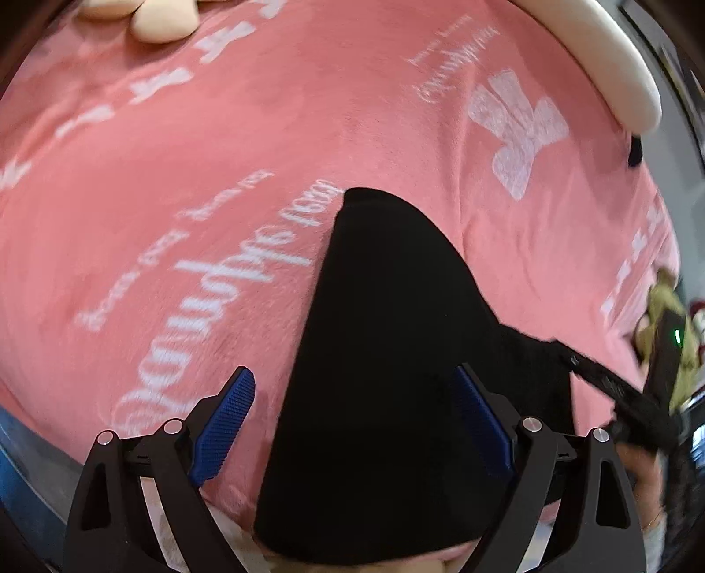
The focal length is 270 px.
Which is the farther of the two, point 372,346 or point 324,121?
point 324,121

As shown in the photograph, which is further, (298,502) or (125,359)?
(125,359)

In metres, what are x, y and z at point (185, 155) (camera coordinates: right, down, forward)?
(-0.165, -0.141, 0.206)

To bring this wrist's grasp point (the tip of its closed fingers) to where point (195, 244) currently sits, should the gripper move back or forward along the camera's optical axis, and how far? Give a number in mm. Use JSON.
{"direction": "forward", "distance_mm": 34}

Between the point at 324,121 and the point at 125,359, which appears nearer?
the point at 125,359

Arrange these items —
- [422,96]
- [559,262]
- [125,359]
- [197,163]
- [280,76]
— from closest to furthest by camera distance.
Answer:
[125,359] → [197,163] → [280,76] → [422,96] → [559,262]

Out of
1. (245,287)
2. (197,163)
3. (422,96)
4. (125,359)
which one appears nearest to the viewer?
(125,359)

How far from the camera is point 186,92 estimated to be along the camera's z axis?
0.265 m

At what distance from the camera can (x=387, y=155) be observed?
0.371m

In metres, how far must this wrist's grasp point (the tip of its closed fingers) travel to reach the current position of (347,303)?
0.035

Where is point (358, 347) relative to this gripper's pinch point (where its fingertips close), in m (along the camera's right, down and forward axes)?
(0.003, -0.010, 0.001)

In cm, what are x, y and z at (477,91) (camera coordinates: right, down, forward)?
(23.9, -39.1, 36.8)

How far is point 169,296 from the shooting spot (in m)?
0.140

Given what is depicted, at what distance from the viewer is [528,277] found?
39.2cm

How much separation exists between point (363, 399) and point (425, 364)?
37 millimetres

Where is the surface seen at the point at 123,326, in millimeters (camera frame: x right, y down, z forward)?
(-137, 18, 119)

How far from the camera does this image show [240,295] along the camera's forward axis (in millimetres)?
161

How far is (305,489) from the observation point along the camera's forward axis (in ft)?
0.318

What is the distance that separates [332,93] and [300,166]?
193mm

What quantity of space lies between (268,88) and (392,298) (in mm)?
387

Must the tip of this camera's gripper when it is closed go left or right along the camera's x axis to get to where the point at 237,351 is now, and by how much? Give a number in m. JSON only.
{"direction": "left", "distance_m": 0.066}

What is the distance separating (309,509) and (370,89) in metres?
0.508

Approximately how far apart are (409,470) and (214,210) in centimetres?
21.6

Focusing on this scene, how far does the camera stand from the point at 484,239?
0.407 metres

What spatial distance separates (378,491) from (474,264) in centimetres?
34.3

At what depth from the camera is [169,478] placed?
47 millimetres

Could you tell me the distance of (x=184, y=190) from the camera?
0.603ft
